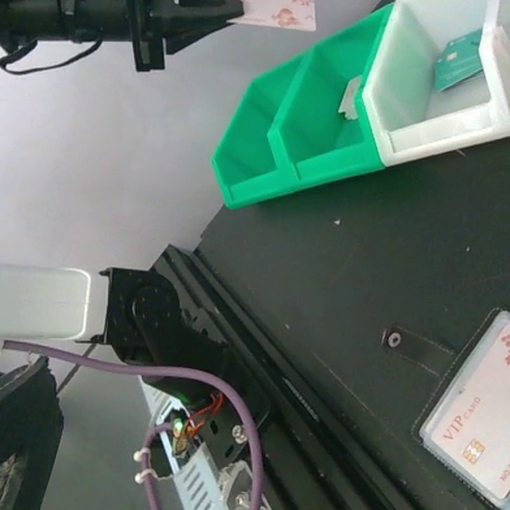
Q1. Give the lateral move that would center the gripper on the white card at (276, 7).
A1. Left 1.8 cm

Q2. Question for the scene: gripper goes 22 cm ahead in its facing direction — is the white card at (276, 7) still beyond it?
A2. Yes

